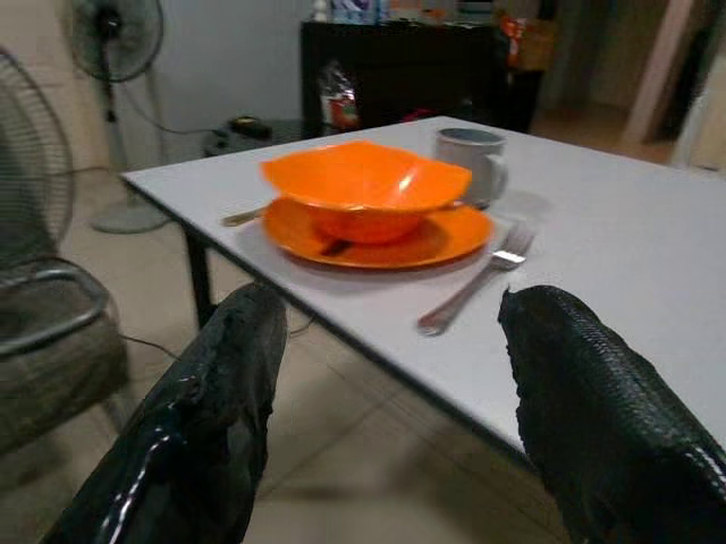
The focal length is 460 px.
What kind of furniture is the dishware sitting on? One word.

Table

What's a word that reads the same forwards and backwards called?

It's called a palindrome.

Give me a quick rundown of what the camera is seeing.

A white table has an orange bowl stacked on an orange plate, with a fork, another utensil and a grey mug beside them. Two black gripper fingers reach in from the bottom of the frame. Behind the table are a chair, a standing fan and a dark cabinet with items on top.

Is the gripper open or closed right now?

Open, fingers apart

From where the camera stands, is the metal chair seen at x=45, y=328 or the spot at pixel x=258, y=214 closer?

spot at pixel x=258, y=214

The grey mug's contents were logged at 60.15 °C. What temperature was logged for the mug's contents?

60.15 °C

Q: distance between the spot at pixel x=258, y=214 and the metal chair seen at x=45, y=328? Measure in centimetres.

47.7

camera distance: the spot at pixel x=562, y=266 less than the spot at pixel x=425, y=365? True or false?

false

